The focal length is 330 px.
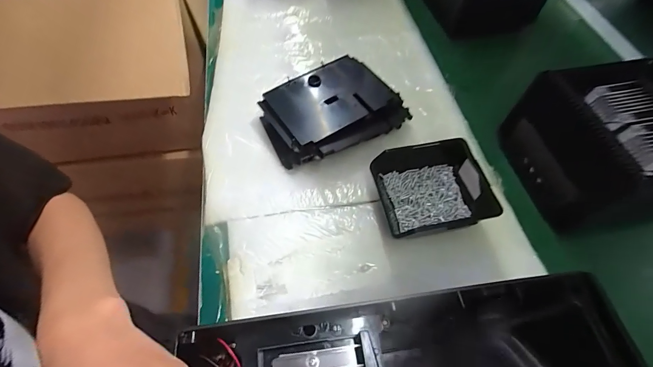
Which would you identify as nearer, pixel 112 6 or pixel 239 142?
pixel 239 142

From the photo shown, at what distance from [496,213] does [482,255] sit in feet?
0.24

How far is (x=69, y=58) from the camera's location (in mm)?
693

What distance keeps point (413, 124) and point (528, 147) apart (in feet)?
0.57

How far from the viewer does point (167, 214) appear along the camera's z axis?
42.11 inches

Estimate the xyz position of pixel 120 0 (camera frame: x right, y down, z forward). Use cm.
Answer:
(-39.5, -35.1, 62.3)

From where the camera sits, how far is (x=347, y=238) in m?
0.43

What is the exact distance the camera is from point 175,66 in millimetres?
692

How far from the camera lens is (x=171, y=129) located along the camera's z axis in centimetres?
80.5

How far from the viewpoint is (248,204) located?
1.519ft

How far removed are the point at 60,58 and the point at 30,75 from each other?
77 millimetres

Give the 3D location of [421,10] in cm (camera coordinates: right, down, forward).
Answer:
(24.1, -44.1, 83.0)

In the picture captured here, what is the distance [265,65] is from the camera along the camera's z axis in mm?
616

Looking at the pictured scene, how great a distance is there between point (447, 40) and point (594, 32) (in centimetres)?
35.9

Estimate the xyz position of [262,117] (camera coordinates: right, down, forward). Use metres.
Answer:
(-0.105, -0.109, 0.535)

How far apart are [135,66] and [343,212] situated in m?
0.59

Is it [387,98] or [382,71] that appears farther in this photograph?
[382,71]

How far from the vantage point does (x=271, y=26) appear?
0.68 meters

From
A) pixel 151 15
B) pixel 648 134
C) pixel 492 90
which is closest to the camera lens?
pixel 648 134

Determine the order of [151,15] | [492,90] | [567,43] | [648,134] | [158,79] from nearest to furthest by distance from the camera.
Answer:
[648,134] < [151,15] < [158,79] < [567,43] < [492,90]

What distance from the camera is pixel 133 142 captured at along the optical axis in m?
0.82

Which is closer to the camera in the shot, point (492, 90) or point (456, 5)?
point (456, 5)

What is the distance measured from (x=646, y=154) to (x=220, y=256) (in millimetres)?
557
